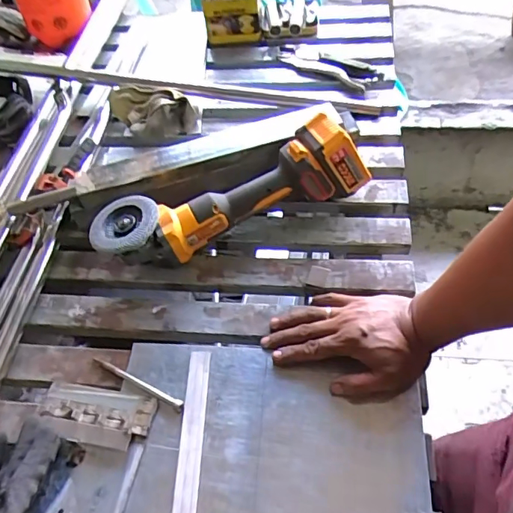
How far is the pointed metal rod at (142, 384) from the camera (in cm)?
58.0
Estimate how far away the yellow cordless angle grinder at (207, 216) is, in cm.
67.7
